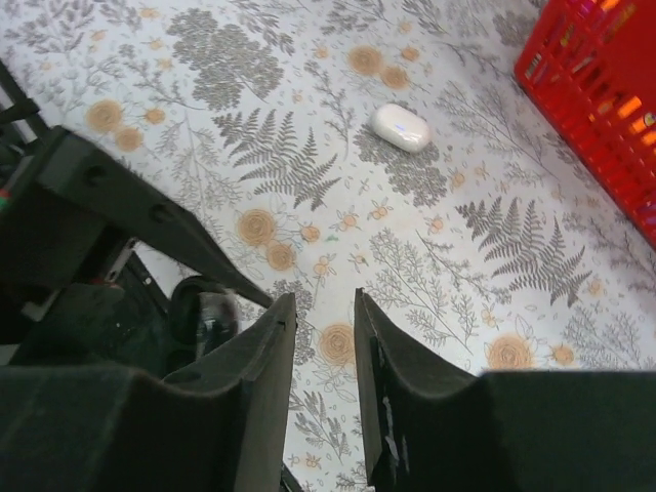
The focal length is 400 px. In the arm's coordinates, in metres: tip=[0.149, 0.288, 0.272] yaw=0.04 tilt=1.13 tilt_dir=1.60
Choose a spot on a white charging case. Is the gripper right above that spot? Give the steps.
White charging case: pixel (397, 125)
Where the gripper would land: (322, 335)
Error right in the image ≈ 0.077 m
Error up in the image ≈ 0.218 m
Image right, in the arm's axes = (cos(yaw), sin(yaw)) = (cos(0.04), sin(0.04)) = (0.999, 0.040)
Image up, in the arm's axes = (-sin(yaw), cos(yaw)) = (-0.040, 0.999)
Move = error right · image right + error up · image up = 0.077 · (0.999, 0.040) + 0.218 · (-0.040, 0.999) = (0.068, 0.221) m
Target = tip + move = (0.149, 0.288) + (0.068, 0.221) = (0.217, 0.509) m
Length of the move = √(0.068² + 0.221²) = 0.231 m
Lined up (within 0.02 m)? 0.231 ≥ 0.02, so no
